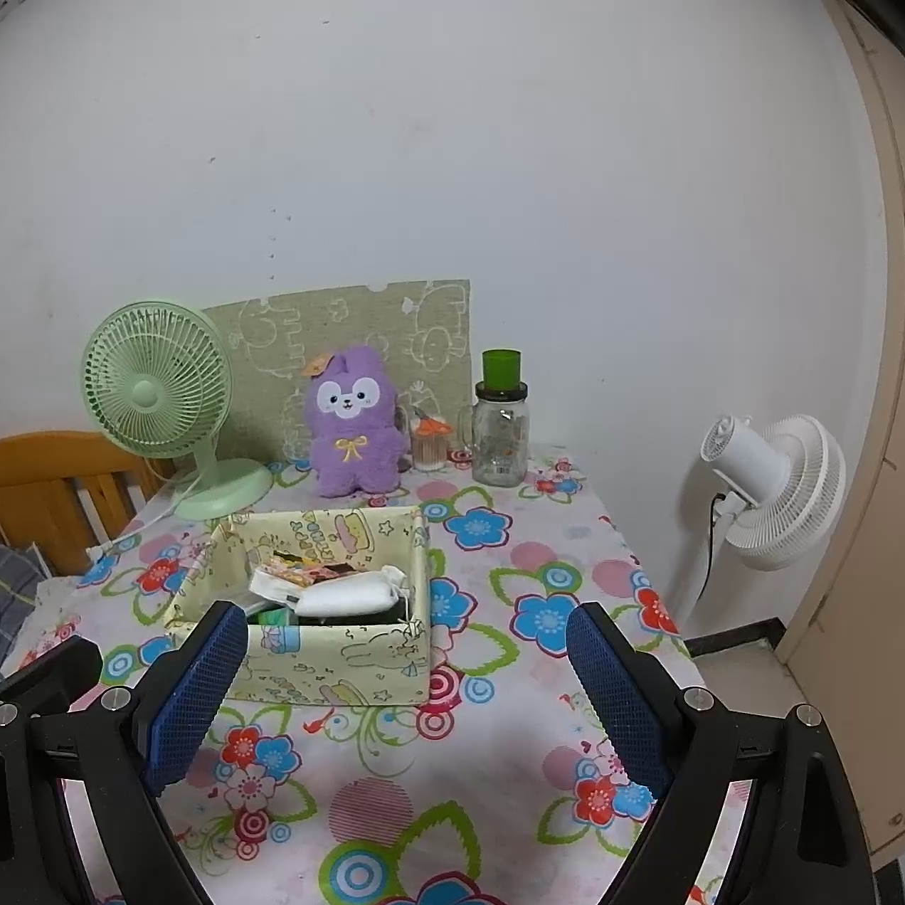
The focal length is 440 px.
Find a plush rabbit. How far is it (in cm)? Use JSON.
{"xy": [353, 427], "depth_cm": 60.2}
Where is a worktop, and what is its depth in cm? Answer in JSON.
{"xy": [467, 776], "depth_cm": 26.1}
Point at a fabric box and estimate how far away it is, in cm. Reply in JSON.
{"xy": [339, 662], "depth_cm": 28.5}
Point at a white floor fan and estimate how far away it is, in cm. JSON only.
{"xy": [773, 484], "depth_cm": 53.4}
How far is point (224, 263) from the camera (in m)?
0.594
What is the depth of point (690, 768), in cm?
5.1
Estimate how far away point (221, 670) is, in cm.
9.6
